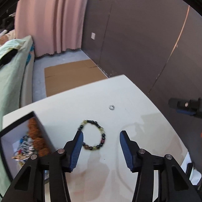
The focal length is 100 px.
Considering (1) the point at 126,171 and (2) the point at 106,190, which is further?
(1) the point at 126,171

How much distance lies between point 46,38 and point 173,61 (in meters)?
1.502

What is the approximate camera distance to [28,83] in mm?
596

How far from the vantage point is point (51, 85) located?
0.876 metres

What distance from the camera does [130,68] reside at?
2.452 feet

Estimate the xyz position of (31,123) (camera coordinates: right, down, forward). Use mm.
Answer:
(-114, 34, 122)

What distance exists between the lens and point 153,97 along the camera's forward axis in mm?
629

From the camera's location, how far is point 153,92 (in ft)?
2.020

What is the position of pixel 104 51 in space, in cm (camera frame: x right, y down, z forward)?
(3.9, -56.4, 98.2)

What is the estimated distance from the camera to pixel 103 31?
2.887 feet

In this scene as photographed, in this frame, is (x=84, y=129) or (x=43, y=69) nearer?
(x=84, y=129)

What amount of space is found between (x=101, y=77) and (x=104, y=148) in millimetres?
960

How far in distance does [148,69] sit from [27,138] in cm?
73.3

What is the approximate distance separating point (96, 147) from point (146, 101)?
209 mm

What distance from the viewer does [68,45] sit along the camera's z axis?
4.300 ft

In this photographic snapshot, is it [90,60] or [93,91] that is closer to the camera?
[93,91]

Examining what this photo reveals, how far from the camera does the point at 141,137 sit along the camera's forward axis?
0.663 ft
